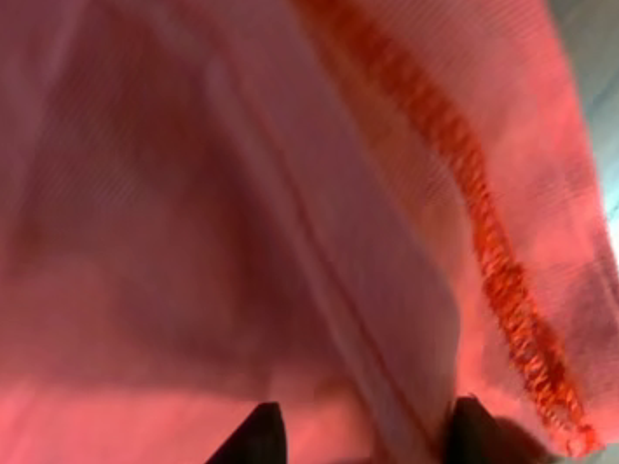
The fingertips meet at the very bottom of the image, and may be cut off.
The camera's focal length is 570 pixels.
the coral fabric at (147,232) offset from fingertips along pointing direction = 2 cm.
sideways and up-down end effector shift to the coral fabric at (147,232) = 4 cm left / 3 cm up.
